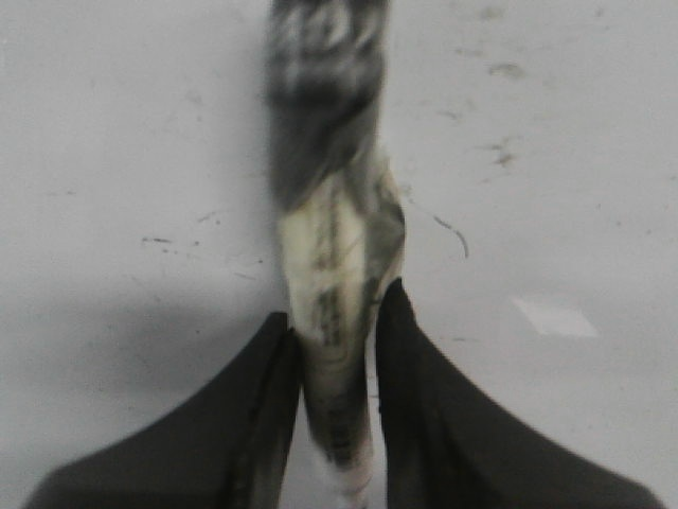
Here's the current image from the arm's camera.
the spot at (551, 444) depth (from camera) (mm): 71
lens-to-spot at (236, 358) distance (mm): 98
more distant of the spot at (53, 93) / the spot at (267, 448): spot at (53, 93)
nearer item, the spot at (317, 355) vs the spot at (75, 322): spot at (317, 355)
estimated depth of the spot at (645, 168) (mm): 111
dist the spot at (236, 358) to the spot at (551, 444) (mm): 55
